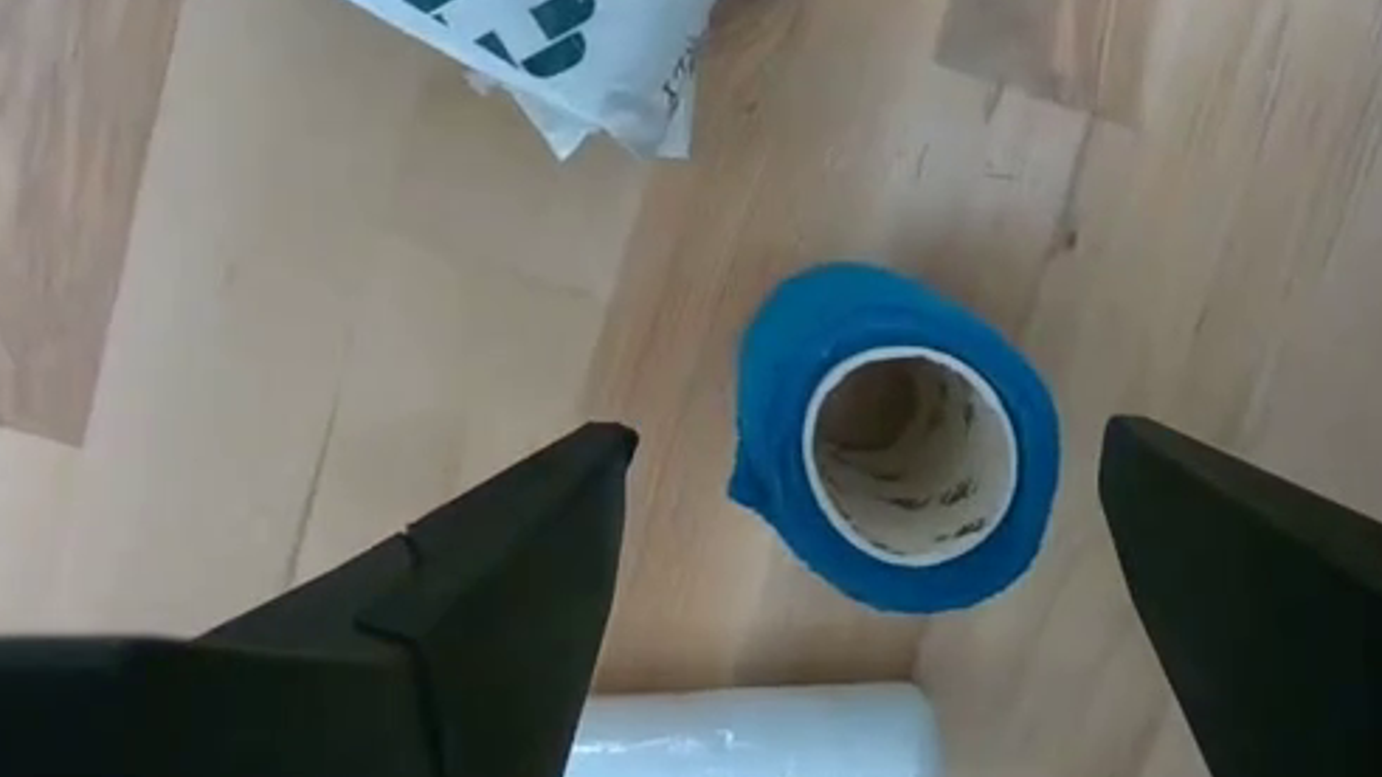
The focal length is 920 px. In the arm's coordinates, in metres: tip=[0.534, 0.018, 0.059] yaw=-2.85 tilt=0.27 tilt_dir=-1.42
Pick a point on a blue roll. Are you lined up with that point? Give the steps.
Blue roll: pixel (848, 313)
Going straight down, the gripper lands at: (823, 362)
Error right in the picture ≈ 0.000 m
Error up in the picture ≈ 0.015 m
Picture right, in the arm's axes = (cos(yaw), sin(yaw)) = (cos(-2.85), sin(-2.85)) = (-0.958, -0.287)
Picture up, in the arm's axes = (-sin(yaw), cos(yaw)) = (0.287, -0.958)
Move = error right × picture right + error up × picture up = 0.000 × (-0.958, -0.287) + 0.015 × (0.287, -0.958) = (0.004, -0.014) m
New position = tip + move = (0.534, 0.018) + (0.004, -0.014) = (0.538, 0.004) m
Length of the move = √(0.004² + (-0.014)²) = 0.015 m
Lined up (within 0.02 m)? 0.015 < 0.02, so yes
